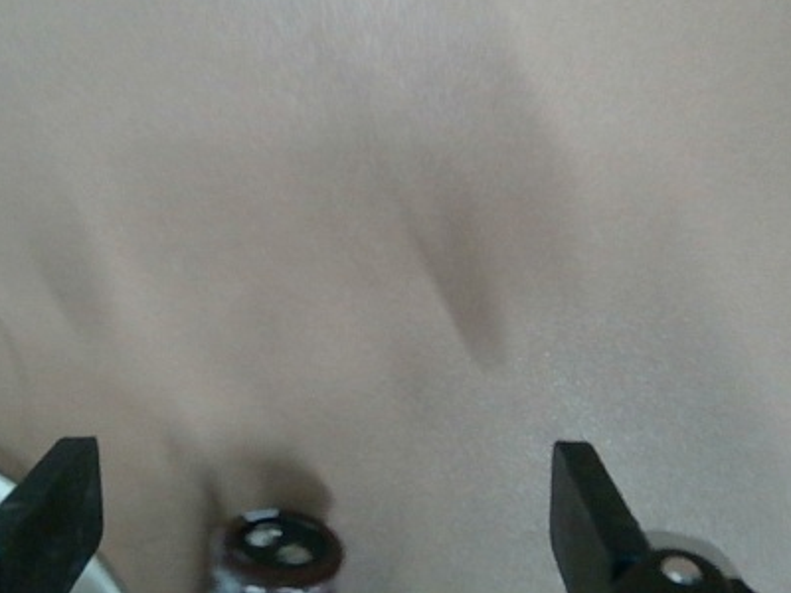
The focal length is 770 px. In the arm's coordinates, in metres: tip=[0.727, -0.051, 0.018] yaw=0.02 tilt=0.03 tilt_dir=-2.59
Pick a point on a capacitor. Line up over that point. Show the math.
Capacitor: pixel (273, 558)
Where the gripper would land: (334, 436)
Offset right in the image ≈ -0.012 m
Offset up in the image ≈ -0.021 m
Image right, in the arm's axes = (cos(yaw), sin(yaw)) = (cos(0.02), sin(0.02)) = (1.000, 0.020)
Image up, in the arm's axes = (-sin(yaw), cos(yaw)) = (-0.020, 1.000)
Move = offset right * image right + offset up * image up = -0.012 * (1.000, 0.020) + (-0.021) * (-0.020, 1.000) = (-0.012, -0.021) m
Target = tip + move = (0.727, -0.051) + (-0.012, -0.021) = (0.715, -0.072) m
Length of the move = sqrt((-0.012)^2 + (-0.021)^2) = 0.024 m
Lined up already (within 0.02 m)? 0.024 >= 0.02, so no
